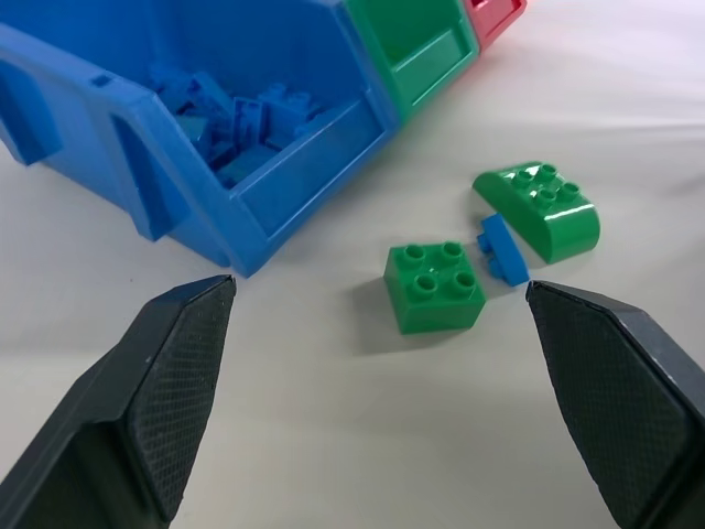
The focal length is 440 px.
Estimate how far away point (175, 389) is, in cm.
6.8
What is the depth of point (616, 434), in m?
0.069
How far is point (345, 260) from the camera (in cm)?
20.7
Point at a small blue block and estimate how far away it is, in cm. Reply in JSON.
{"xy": [508, 265], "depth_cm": 19.6}
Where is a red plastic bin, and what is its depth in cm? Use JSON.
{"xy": [502, 17], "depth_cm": 33.0}
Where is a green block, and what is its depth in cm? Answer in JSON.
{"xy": [436, 294], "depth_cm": 17.0}
